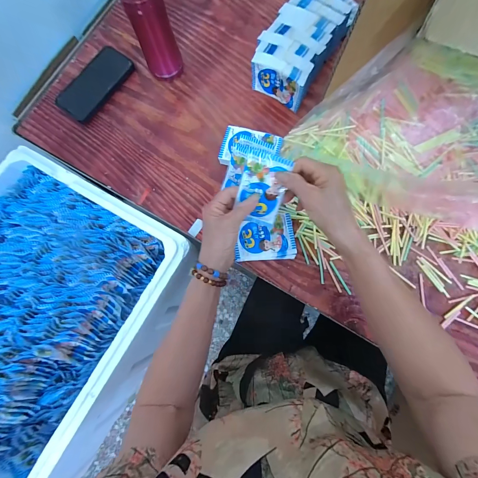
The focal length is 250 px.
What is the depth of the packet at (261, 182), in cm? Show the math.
Edges: (273, 153), (251, 219)
Real span parallel to the image plane ≈ 10.0 cm
Span in pixels = √((273 − 251)² + (219 − 153)²) = 70 px
Depth = focal length × real span ÷ span in pixels = 250 × 10.0 ÷ 70 = 35.7 cm
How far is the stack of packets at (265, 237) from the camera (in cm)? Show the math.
Edges: (235, 245), (296, 245)
Real span parallel to the image plane ≈ 10.8 cm
Span in pixels = 296 − 235 = 61 px
Depth = focal length × real span ÷ span in pixels = 250 × 10.8 ÷ 61 = 44.3 cm
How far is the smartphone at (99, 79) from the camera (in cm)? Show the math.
Edges: (123, 54), (67, 114)
Real span parallel to the image plane ≈ 16.9 cm
Span in pixels = √((123 − 67)² + (114 − 54)²) = 82 px
Depth = focal length × real span ÷ span in pixels = 250 × 16.9 ÷ 82 = 51.5 cm
